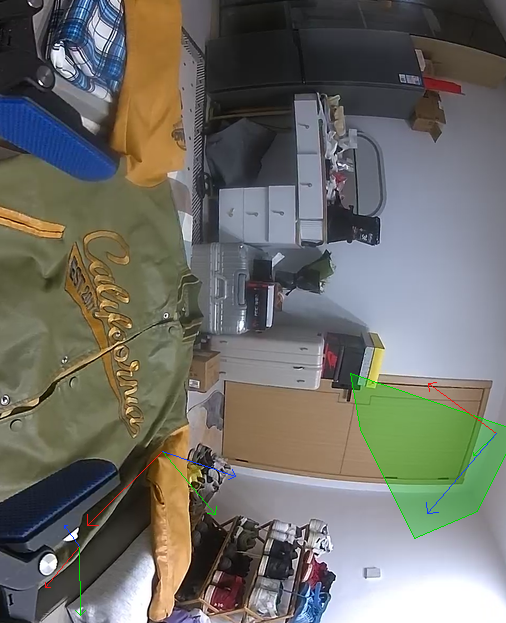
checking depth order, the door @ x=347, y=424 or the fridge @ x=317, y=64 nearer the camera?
The fridge

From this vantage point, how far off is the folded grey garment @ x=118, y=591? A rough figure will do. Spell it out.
Thirty-five centimetres

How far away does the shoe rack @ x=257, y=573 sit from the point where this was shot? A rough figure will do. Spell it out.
One hundred twenty-three centimetres

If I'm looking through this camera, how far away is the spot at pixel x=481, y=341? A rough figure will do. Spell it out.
One hundred ninety-five centimetres

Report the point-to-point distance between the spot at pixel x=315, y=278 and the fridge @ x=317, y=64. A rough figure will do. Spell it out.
One hundred thirty-five centimetres

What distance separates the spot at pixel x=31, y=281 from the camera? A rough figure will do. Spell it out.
Twenty-nine centimetres

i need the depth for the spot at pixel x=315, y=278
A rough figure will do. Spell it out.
One hundred ninety-seven centimetres

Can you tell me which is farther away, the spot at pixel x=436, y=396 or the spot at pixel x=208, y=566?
The spot at pixel x=436, y=396

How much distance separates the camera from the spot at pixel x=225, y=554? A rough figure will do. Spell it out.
One hundred thirty-three centimetres

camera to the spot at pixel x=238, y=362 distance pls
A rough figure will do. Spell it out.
One hundred eighty-seven centimetres

